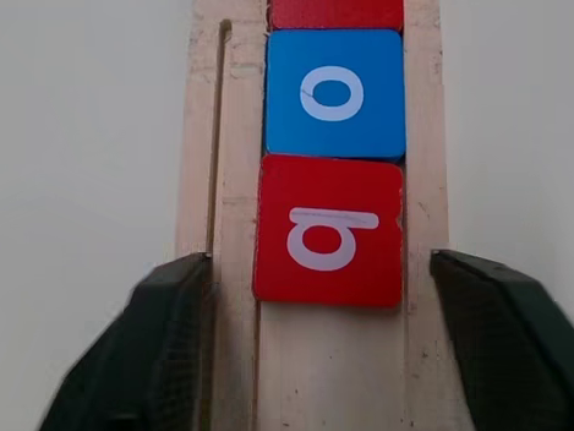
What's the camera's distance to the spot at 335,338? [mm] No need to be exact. 100 millimetres.
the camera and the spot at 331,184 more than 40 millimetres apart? Yes.
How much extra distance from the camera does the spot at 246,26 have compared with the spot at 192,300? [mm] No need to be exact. 29 millimetres.
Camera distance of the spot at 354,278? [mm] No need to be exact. 97 millimetres.
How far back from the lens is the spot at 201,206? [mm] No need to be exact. 109 millimetres.
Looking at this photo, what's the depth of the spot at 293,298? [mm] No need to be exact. 97 millimetres.
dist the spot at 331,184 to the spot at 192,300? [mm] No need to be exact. 37 millimetres.
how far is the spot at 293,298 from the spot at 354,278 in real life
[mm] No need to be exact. 13 millimetres.
